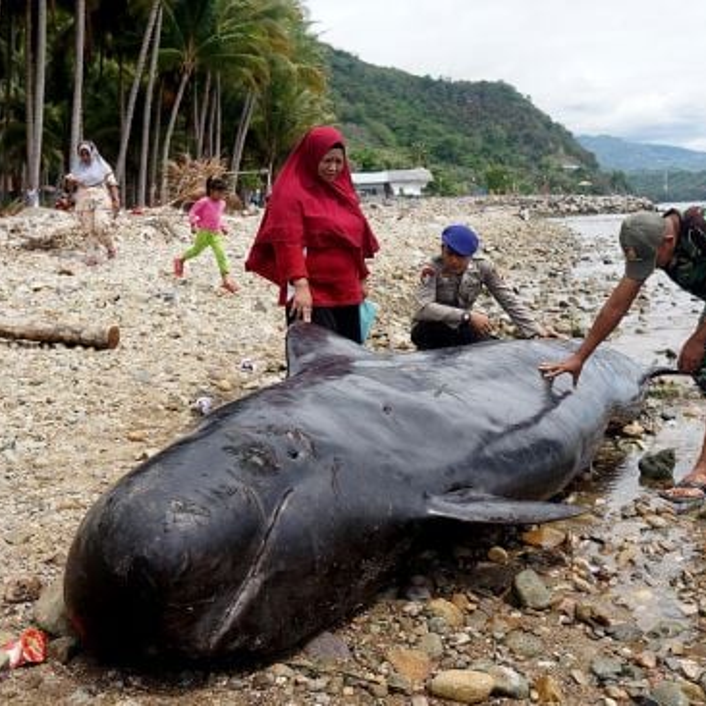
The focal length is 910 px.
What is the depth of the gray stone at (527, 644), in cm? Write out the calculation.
Edge pixels: (504, 639), (545, 650)
Real span ≈ 17.6 cm
Span in the image = √((545 - 504)² + (650 - 639)²) = 42 px
Distance from the camera = focal length · real span / span in the image = 910 · 17.6 / 42 = 381.3 cm
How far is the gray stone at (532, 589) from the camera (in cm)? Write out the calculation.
Edge pixels: (531, 569), (532, 609)
Real span ≈ 18.5 cm
Span in the image = √((532 - 531)² + (609 - 569)²) = 40 px
Distance from the camera = focal length · real span / span in the image = 910 · 18.5 / 40 = 420.9 cm
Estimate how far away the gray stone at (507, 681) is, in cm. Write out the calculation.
Edge pixels: (485, 671), (528, 682)
Real span ≈ 16.4 cm
Span in the image = √((528 - 485)² + (682 - 671)²) = 44 px
Distance from the camera = focal length · real span / span in the image = 910 · 16.4 / 44 = 339.2 cm
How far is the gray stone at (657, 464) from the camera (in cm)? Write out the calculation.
Edge pixels: (638, 464), (675, 464)
Real span ≈ 25.4 cm
Span in the image = 675 - 638 = 37 px
Distance from the camera = focal length · real span / span in the image = 910 · 25.4 / 37 = 624.7 cm
